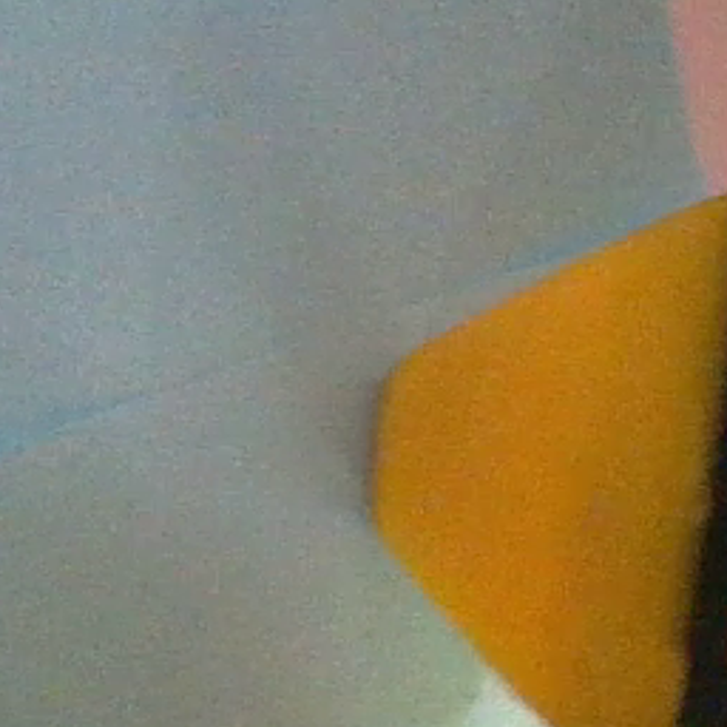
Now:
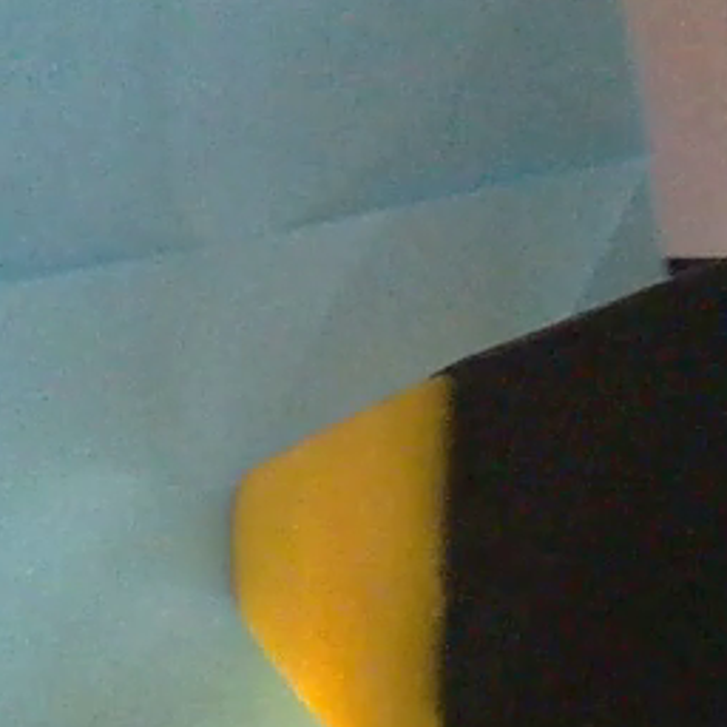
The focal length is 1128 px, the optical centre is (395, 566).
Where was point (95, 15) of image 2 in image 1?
out of view
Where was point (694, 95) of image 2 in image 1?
out of view
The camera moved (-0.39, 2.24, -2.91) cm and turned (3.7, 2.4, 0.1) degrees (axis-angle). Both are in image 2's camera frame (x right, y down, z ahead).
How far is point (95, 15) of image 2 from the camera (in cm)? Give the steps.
In image 1: out of view, so can't triangulate
Estimated depth ≈ 10.7 cm
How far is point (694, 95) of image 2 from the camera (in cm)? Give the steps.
In image 1: out of view, so can't triangulate
Estimated depth ≈ 14.5 cm
